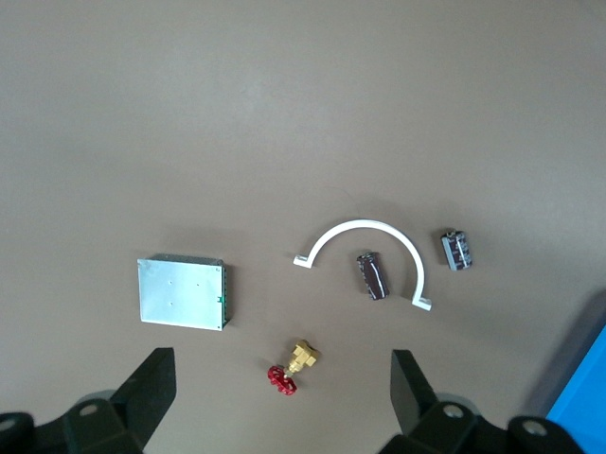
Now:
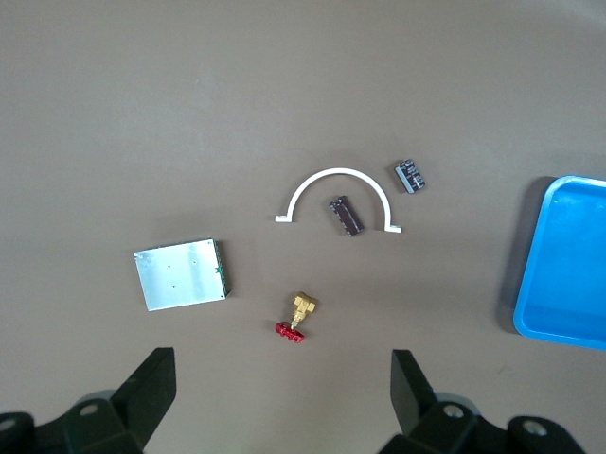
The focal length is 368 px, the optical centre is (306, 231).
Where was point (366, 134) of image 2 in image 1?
[419, 191]
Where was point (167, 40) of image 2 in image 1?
[220, 35]
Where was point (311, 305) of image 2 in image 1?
[312, 360]
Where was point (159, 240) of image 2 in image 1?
[168, 249]
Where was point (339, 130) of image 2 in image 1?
[389, 179]
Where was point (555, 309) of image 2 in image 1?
[589, 438]
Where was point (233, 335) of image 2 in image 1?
[223, 364]
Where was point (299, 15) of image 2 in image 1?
[375, 37]
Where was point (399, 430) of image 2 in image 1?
on the gripper
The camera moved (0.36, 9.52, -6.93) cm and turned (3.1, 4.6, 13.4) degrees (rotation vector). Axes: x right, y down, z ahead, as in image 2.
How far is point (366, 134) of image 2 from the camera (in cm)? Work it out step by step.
Same point in image 1: (419, 191)
Lens distortion: small
Without the rotation = (419, 191) rotated by (-3.1, -4.6, -13.4) degrees = (377, 190)
Shift in y = 190 - 134 = 56 px
Pixels from centre = 190 - 231 = -41 px
Depth = (focal length * move down - pixels from centre * move ahead) / shift = (368 * 9.52 - (-41) * (-6.93)) / 56 = (3503.36 - 284.13) / 56 = 3219.23 / 56 = 57.5 cm
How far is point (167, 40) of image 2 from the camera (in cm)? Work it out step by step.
Same point in image 1: (220, 35)
Lens distortion: small
Without the rotation = (220, 35) rotated by (-3.1, -4.6, -13.4) degrees = (150, 83)
Shift in y = 83 - 40 = 43 px
Pixels from centre = 83 - 231 = -148 px
Depth = (focal length * move down - pixels from centre * move ahead) / shift = (368 * 9.52 - (-148) * (-6.93)) / 43 = (3503.36 - 1025.64) / 43 = 2477.72 / 43 = 57.6 cm
